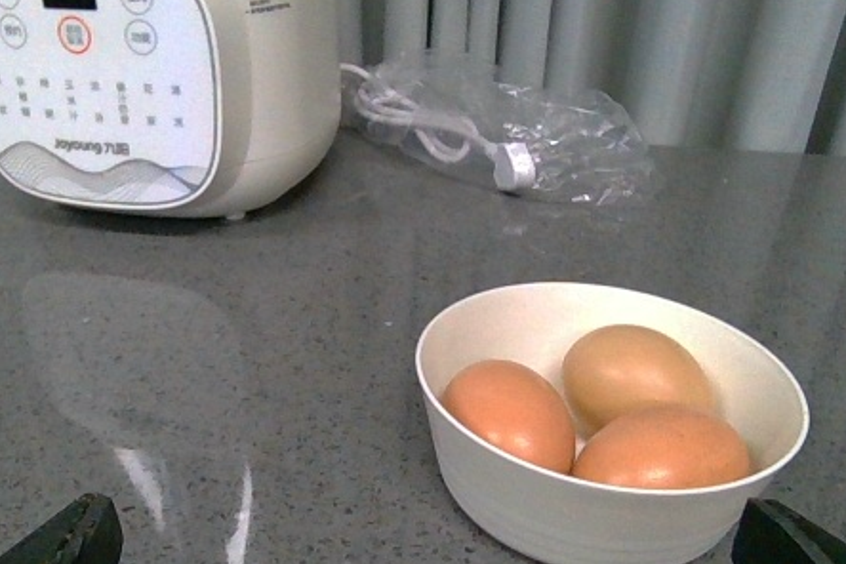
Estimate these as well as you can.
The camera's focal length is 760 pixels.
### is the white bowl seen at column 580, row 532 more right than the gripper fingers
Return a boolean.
true

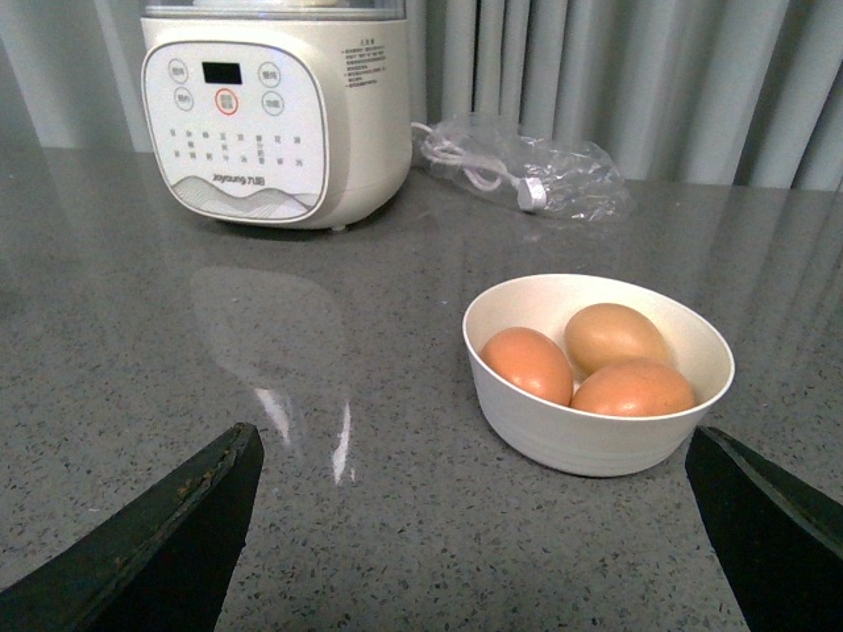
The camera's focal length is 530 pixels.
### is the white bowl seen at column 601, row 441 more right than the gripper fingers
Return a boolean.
true

